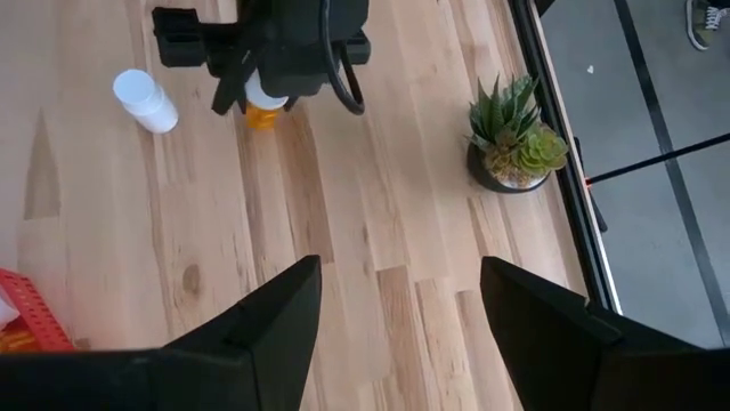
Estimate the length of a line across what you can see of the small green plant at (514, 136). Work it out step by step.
True size ≈ 11.2 cm
Opposite edges: (493, 89), (534, 178)
Size in the image = √((534 - 493)² + (178 - 89)²) = 98 px
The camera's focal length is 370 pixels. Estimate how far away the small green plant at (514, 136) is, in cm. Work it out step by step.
Depth = focal length · true size / size in the image = 370 · 11.2 / 98 = 42.3 cm
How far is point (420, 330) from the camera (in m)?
0.431
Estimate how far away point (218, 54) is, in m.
0.299
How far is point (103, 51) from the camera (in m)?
0.417
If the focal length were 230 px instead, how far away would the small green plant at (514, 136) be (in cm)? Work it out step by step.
Depth = focal length · true size / size in the image = 230 · 11.2 / 98 = 26.3 cm
